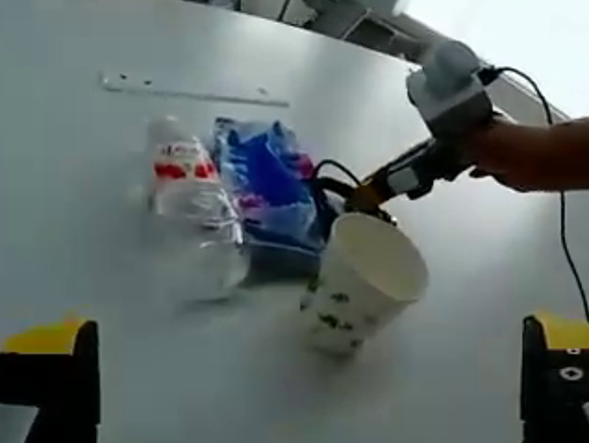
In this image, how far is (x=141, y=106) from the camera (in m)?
0.419

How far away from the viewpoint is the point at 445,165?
34.0 cm

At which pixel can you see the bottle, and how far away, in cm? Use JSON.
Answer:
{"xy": [191, 212], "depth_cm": 25.4}

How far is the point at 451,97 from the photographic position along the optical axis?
0.310 metres

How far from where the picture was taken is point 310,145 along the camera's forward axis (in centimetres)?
52.0

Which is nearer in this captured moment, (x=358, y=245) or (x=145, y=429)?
(x=145, y=429)

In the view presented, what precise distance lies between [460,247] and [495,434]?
26.3 cm

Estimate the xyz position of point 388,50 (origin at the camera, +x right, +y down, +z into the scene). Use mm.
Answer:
(620, -1110, 2349)

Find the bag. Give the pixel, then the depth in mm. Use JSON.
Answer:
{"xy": [263, 184], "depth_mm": 340}

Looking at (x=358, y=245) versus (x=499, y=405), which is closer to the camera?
(x=358, y=245)

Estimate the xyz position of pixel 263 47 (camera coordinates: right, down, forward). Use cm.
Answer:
(-7.4, -39.9, 83.9)

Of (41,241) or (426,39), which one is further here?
(426,39)

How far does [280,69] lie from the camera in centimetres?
74.2

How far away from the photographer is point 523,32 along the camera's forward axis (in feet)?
6.604

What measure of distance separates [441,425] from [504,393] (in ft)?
0.289

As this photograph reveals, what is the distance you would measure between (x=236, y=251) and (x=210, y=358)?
0.240ft

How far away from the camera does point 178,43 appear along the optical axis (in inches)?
25.10

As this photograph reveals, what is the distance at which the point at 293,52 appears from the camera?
908 mm

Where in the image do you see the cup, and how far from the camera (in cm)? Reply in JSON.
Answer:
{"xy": [360, 280], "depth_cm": 21.8}

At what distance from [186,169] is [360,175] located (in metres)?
0.289
